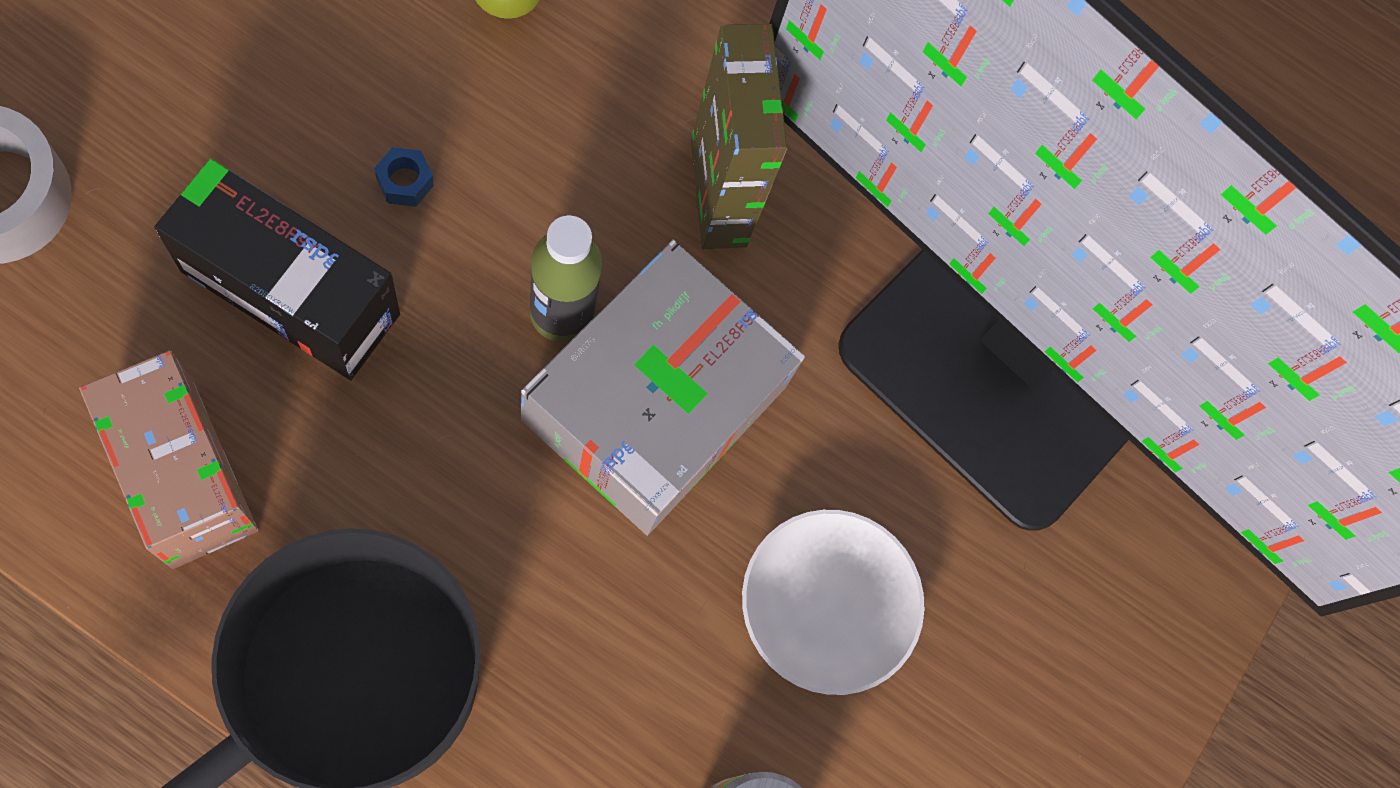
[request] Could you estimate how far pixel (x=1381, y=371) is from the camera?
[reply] Pixel (x=1381, y=371) is at a depth of 0.826 metres.
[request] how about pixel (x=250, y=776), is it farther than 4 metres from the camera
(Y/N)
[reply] N
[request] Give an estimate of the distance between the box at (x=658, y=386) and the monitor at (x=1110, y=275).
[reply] The segment joining the box at (x=658, y=386) and the monitor at (x=1110, y=275) has a length of 0.316 metres.
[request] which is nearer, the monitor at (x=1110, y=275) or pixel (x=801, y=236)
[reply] Between the monitor at (x=1110, y=275) and pixel (x=801, y=236), the one closer to the camera is the monitor at (x=1110, y=275).
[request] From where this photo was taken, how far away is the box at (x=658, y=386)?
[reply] The estimated depth of the box at (x=658, y=386) from the camera is 1.053 metres.
